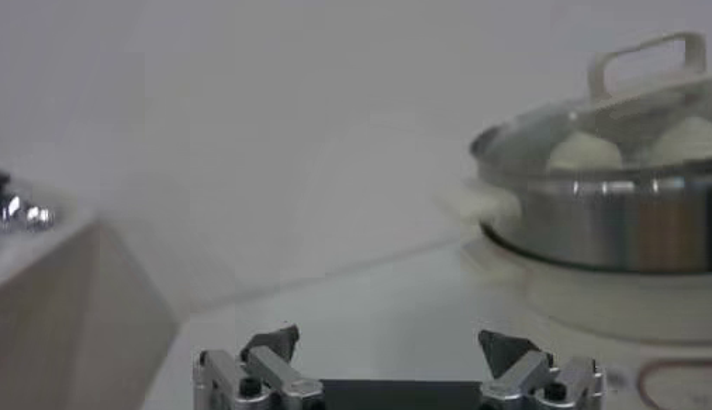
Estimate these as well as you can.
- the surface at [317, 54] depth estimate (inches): 26.3
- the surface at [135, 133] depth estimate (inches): 26.9
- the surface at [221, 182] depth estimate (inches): 28.0
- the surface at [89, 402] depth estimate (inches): 31.1
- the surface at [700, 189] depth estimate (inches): 9.9
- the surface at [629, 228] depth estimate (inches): 11.1
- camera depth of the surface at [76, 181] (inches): 27.4
